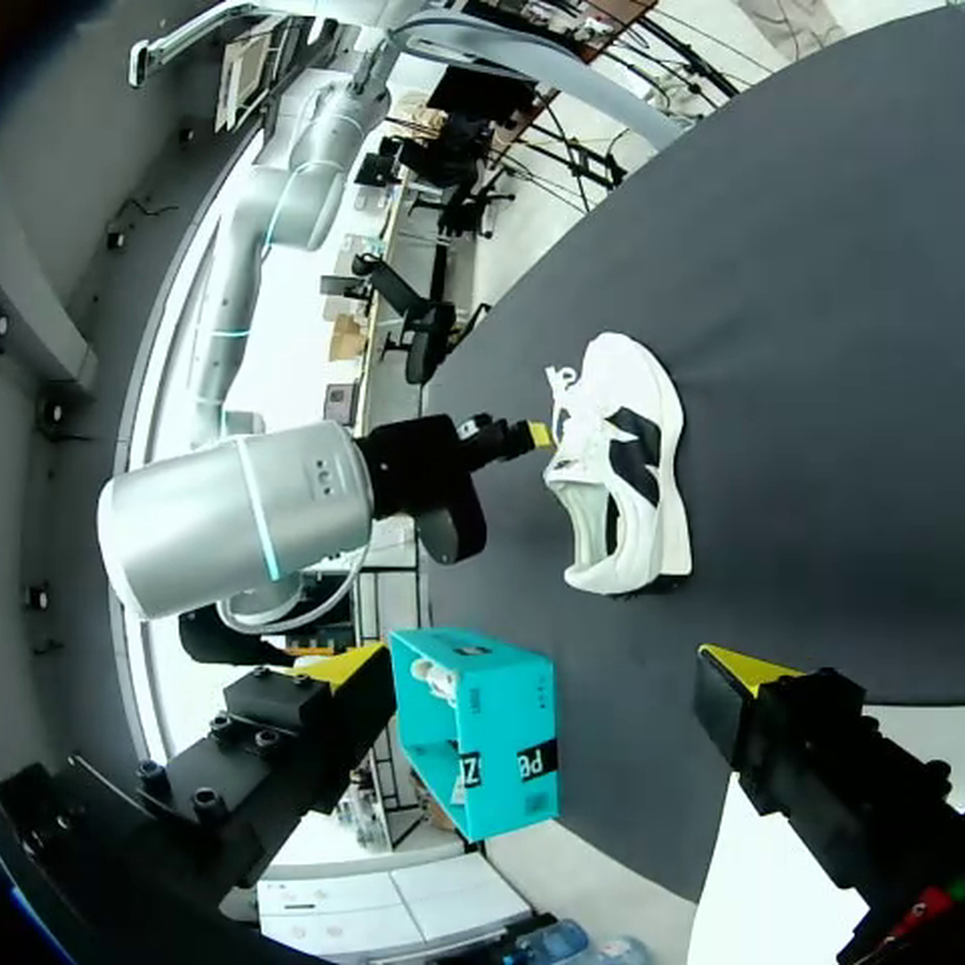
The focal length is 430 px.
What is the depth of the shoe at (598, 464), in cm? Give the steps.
Real size ≈ 12.9 cm
Edges: (547, 468), (673, 460)
Size in pixels = √((673 - 547)² + (468 - 460)²) = 126 px
Distance = focal length × real size / size in pixels = 430 × 12.9 / 126 = 44.0 cm
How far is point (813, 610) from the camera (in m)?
0.289
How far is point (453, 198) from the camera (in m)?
2.641
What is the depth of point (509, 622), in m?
0.711
